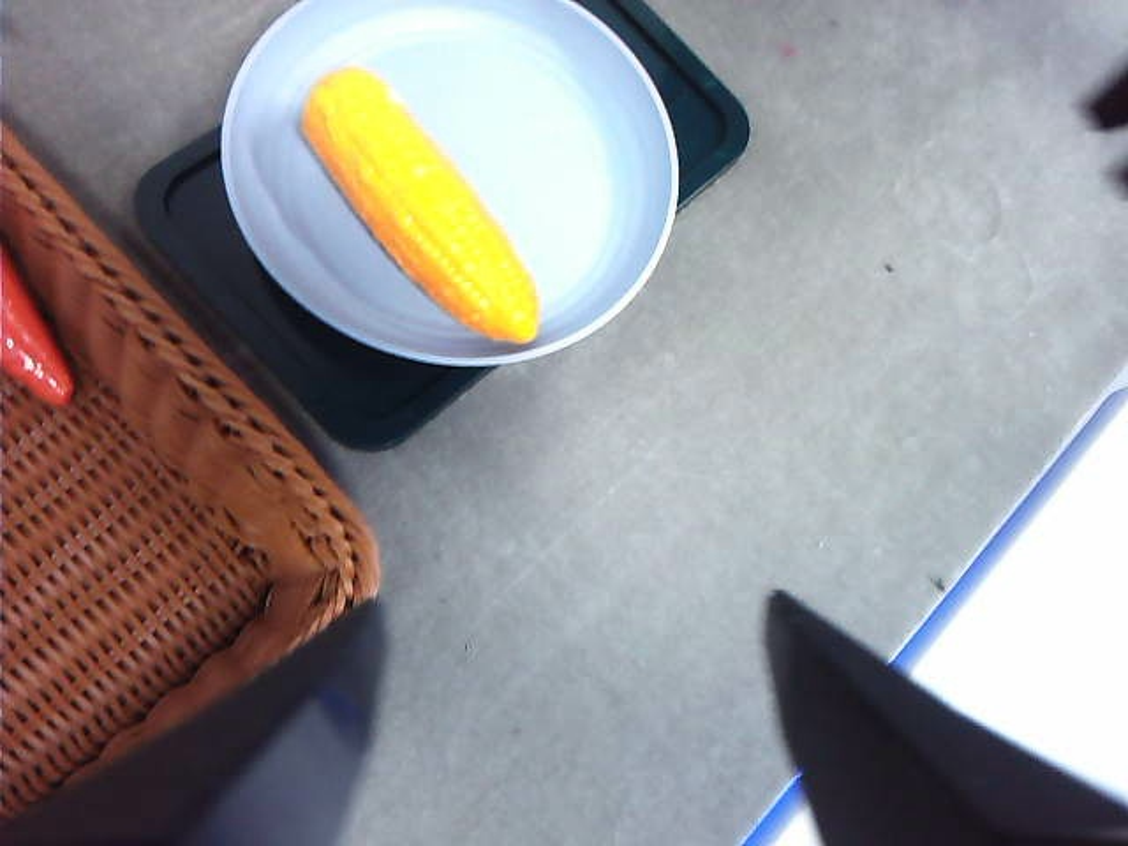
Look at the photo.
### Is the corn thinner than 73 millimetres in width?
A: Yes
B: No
A

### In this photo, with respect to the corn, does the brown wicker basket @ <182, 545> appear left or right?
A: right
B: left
B

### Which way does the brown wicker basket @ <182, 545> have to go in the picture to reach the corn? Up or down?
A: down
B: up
B

